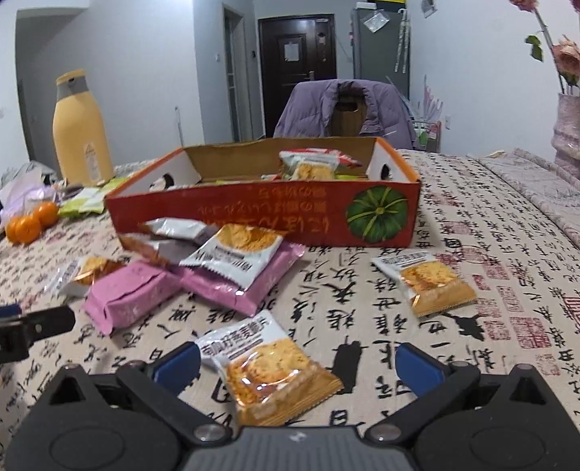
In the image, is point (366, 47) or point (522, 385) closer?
point (522, 385)

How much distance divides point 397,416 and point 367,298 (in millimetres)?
173

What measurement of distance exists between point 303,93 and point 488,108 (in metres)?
0.869

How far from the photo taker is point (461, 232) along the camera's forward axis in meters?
0.310

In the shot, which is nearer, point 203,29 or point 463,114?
point 463,114

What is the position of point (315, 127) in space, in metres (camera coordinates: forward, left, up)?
(1.187, -0.103, 0.451)

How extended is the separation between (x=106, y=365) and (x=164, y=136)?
3.038 meters

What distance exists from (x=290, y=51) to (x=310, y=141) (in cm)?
459.5

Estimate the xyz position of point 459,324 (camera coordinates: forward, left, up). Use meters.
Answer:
(0.189, -0.126, -0.063)

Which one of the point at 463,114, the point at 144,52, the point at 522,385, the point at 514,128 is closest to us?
the point at 522,385

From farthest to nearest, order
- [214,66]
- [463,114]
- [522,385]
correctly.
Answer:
[214,66]
[463,114]
[522,385]

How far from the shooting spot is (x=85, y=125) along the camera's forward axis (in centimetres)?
55.3

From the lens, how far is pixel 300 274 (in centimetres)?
25.7

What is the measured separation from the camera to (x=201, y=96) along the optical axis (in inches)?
102.87

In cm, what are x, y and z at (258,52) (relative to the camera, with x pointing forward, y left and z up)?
(416.4, 51.5, 296.7)

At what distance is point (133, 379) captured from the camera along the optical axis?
7.0 centimetres

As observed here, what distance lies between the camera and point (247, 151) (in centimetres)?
47.9

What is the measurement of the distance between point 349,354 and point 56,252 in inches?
16.49

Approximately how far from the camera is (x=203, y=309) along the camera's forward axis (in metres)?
0.224

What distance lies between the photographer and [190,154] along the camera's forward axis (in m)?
0.487

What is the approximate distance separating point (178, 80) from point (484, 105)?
253.9cm

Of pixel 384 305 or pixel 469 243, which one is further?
pixel 469 243

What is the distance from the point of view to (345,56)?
4038 mm
